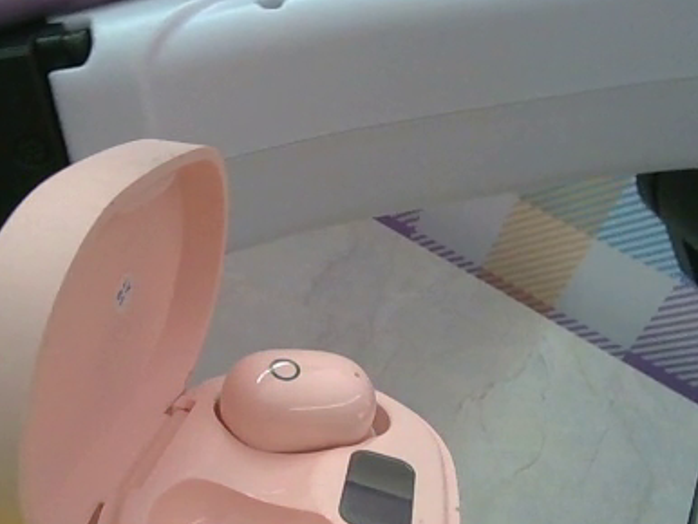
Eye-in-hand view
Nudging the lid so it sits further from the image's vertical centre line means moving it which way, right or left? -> left
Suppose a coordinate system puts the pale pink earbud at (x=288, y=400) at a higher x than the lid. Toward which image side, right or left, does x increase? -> right
